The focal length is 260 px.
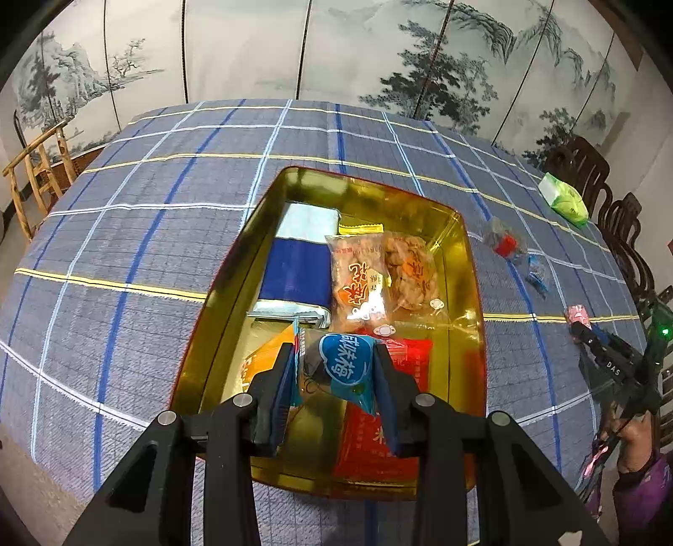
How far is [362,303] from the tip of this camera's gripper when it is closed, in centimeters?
5.3

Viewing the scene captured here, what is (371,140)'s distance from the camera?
15.02 inches

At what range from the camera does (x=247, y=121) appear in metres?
0.373

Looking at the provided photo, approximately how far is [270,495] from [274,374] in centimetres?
11.1

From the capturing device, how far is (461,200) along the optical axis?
0.326 metres

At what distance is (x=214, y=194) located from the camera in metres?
0.255

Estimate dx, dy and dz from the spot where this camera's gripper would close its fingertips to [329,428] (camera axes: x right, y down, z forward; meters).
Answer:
(-0.004, 0.060, 0.023)

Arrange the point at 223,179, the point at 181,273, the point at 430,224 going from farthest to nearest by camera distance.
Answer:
the point at 223,179 → the point at 430,224 → the point at 181,273

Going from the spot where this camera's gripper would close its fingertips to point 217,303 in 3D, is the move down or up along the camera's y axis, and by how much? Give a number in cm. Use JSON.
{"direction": "up", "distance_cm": 2.3}

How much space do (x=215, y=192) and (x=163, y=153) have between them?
0.557 feet

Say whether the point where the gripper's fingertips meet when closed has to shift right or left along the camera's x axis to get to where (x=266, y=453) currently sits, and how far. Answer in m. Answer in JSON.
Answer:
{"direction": "left", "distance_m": 0.020}

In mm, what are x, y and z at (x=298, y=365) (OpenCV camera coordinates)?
(-15, 34, 104)

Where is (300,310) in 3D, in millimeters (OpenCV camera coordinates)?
(-24, 17, 177)

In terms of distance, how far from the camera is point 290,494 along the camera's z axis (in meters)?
0.125

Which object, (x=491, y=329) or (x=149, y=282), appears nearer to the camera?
(x=149, y=282)

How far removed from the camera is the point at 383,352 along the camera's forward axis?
0.101 m

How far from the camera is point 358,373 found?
0.101 metres

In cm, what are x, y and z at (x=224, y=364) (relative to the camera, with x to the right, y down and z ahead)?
(-7.6, 5.5, 16.2)

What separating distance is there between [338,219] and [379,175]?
133 millimetres

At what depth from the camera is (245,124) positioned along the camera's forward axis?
365 mm

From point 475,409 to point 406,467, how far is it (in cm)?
5.8

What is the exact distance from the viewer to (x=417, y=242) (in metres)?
0.236

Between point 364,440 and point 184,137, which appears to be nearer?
point 364,440

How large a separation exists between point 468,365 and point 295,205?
0.200 m

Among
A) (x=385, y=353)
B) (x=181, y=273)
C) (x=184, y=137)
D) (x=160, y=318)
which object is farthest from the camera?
(x=184, y=137)

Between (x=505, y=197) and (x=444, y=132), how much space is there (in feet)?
0.784

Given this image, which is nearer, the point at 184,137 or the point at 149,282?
the point at 149,282
